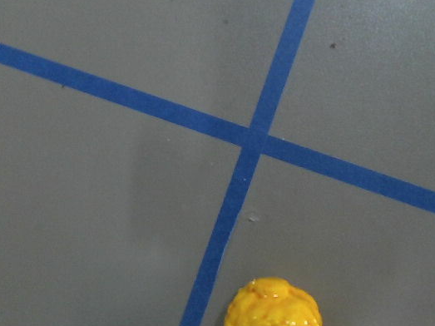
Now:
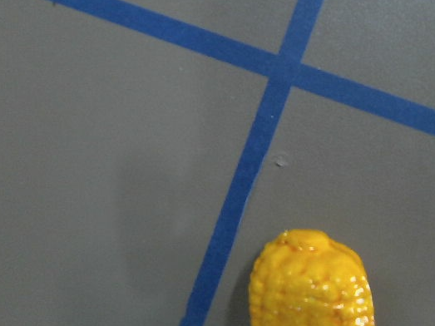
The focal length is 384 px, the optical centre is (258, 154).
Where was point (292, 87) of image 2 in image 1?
[261, 155]
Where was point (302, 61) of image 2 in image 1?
[269, 133]
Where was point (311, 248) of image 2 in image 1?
[274, 295]
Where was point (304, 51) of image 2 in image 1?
[270, 125]
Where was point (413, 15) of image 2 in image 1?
[360, 95]
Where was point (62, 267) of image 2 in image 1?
[67, 308]
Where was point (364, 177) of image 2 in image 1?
[323, 230]
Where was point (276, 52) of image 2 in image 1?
[248, 126]
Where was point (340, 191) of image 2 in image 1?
[303, 242]
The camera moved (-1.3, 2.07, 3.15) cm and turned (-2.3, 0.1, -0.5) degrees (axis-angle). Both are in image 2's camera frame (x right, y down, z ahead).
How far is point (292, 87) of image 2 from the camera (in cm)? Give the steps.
Same point in image 1: (261, 155)
Lens distortion: small
Without the rotation = (261, 155) rotated by (2.3, -0.1, 0.5) degrees = (260, 140)
Parallax in y = 140 - 87 = 53 px
Pixels from centre = 140 - 154 = -14 px
Depth = (focal length × move down - pixels from centre × move ahead) / parallax = (384 × 2.07 - (-14) × 3.15) / 53 = (794.88 - (-44.1)) / 53 = 838.98 / 53 = 15.8 cm
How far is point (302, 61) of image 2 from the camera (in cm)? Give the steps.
Same point in image 1: (269, 133)
Lens distortion: small
Without the rotation = (269, 133) rotated by (2.3, -0.1, 0.5) degrees = (269, 118)
Parallax in y = 118 - 61 = 57 px
Pixels from centre = 118 - 154 = -36 px
Depth = (focal length × move down - pixels from centre × move ahead) / parallax = (384 × 2.07 - (-36) × 3.15) / 57 = (794.88 - (-113.4)) / 57 = 908.28 / 57 = 15.9 cm
